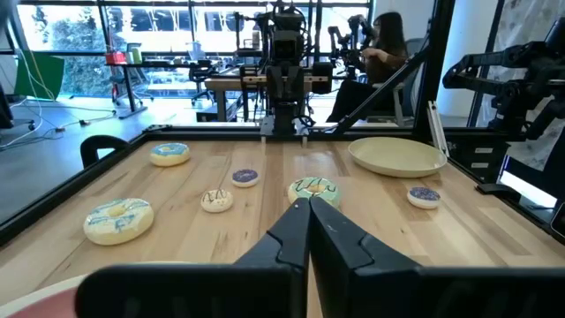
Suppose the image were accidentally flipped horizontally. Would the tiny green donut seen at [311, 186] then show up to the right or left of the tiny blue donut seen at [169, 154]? left
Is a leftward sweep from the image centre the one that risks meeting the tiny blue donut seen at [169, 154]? yes
